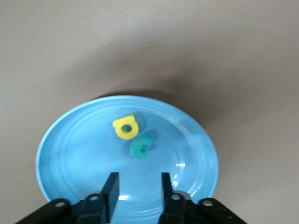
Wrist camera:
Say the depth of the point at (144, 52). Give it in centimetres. Approx. 17.3 centimetres
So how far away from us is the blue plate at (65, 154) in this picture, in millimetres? Approx. 200 millimetres
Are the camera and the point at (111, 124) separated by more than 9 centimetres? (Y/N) Y
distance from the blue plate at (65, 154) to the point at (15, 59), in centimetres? Approx. 10.7 centimetres
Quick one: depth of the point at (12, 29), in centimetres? Approx. 16.1 centimetres
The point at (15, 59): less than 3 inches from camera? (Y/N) N
